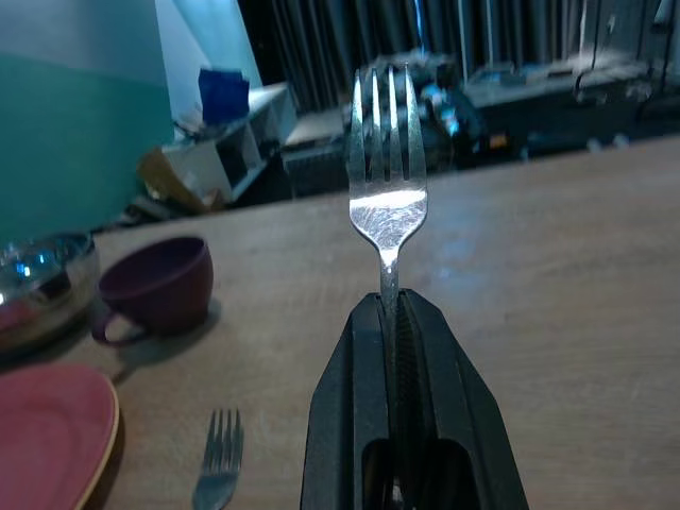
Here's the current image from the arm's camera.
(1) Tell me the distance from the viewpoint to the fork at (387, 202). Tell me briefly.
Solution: From where the picture was taken, the fork at (387, 202) is about 13.1 cm away.
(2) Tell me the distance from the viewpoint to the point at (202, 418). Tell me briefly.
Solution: From where the picture was taken, the point at (202, 418) is about 26.5 cm away.
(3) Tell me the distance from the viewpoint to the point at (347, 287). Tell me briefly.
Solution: From where the picture was taken, the point at (347, 287) is about 35.4 cm away.
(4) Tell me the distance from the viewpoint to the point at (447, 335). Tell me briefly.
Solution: From where the picture was taken, the point at (447, 335) is about 8.4 cm away.
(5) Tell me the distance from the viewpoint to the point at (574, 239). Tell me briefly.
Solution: From where the picture was taken, the point at (574, 239) is about 33.3 cm away.
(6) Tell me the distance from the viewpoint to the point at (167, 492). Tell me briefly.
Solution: From where the picture was taken, the point at (167, 492) is about 22.4 cm away.
